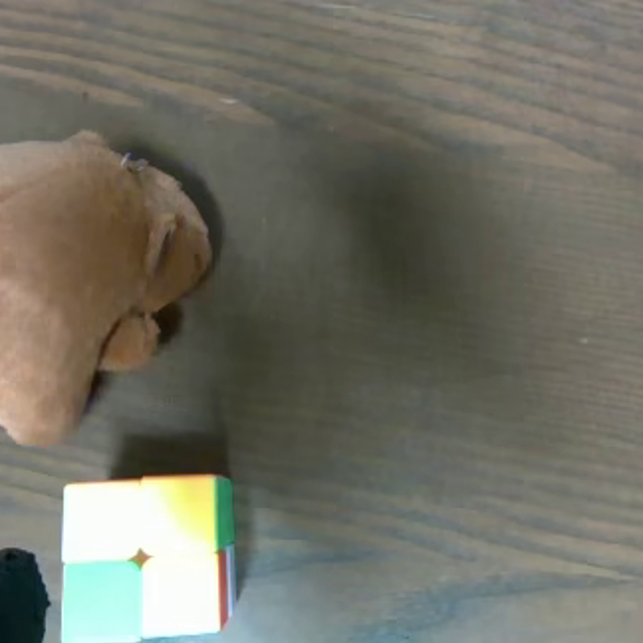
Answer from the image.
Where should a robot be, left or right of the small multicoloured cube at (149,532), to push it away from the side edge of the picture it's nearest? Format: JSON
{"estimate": "left"}
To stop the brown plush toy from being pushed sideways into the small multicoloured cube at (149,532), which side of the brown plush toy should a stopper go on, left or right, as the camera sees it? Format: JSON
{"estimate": "right"}
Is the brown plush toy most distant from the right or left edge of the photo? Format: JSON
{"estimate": "right"}
